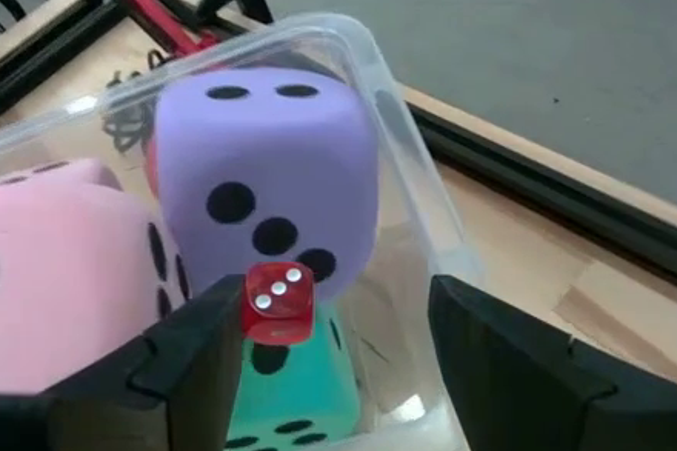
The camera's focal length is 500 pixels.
Operator: If you rotated this photo by 180 degrees, would the purple die at (262, 160) be the lower of the two, compared with the tiny red die at (279, 304)?
Robot: yes
Operator: After exchanging the positions of the tiny red die at (279, 304) and the purple die at (262, 160), would the camera see the purple die at (262, 160) as the nearer of the two?
Robot: yes
Operator: With only the camera's flash lighting them and equally reflective surfaces, which should I tell someone will look brighter, the purple die at (262, 160) or the tiny red die at (279, 304)?
Robot: the tiny red die
